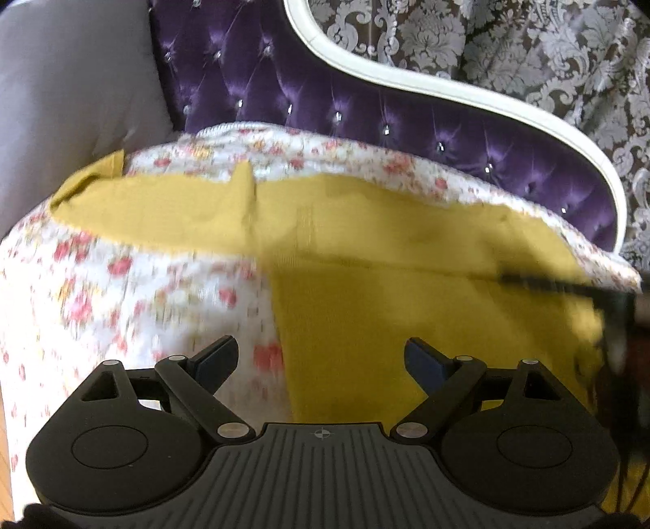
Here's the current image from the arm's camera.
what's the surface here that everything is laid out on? it's a piece of padded furniture covered with a white fabric that has a pink and red floral print.
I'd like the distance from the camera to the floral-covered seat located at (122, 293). 0.208 m
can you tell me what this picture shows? a robot gripper's black jaws are in front of a mustard-yellow garment spread over a flowery cover, with a purple tufted backrest and a grey cushion behind.
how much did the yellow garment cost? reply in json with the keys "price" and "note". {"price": null, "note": "can't tell the price from a photo"}
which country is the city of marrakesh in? marrakesh is in morocco.
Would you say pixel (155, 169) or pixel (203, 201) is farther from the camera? pixel (155, 169)
